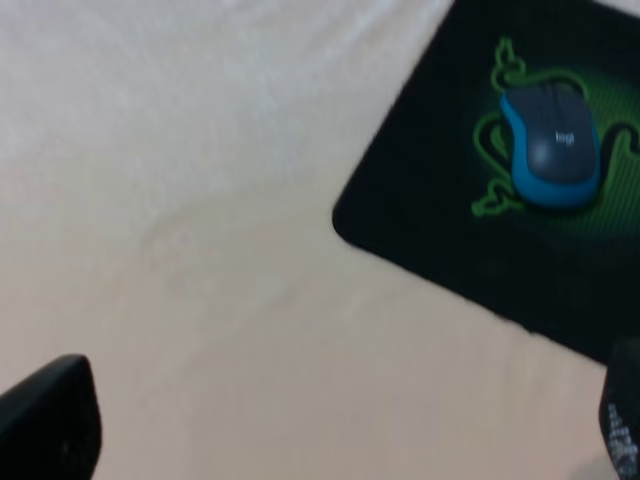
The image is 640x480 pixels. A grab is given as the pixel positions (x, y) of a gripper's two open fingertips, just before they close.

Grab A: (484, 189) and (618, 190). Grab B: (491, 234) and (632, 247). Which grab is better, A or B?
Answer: A

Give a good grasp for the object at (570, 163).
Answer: [[487, 149], [603, 155]]

